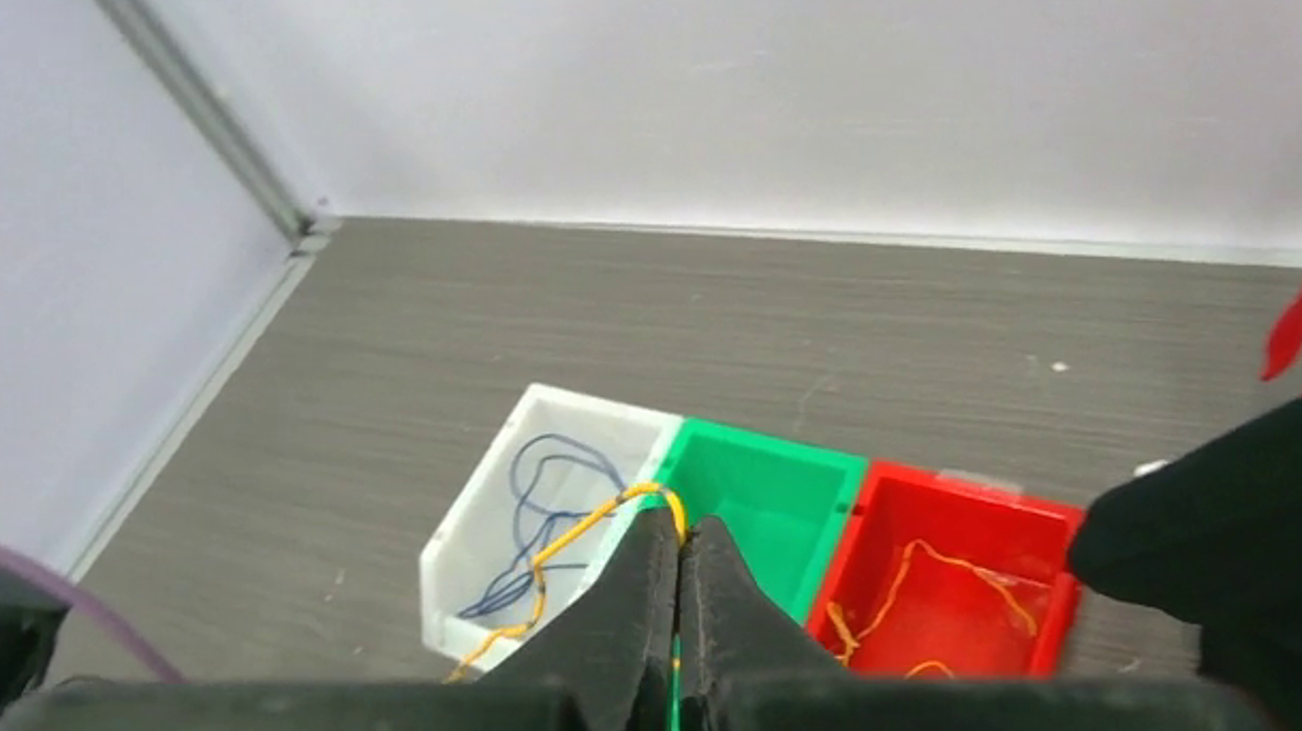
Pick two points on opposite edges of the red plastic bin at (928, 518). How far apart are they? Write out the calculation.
Real span ≈ 12.2 cm
Edges: (834, 557), (1074, 617)
Span in the image = √((1074 − 834)² + (617 − 557)²) = 247 px
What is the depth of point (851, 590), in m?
0.51
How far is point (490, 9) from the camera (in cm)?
70.2
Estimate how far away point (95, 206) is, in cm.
81.7
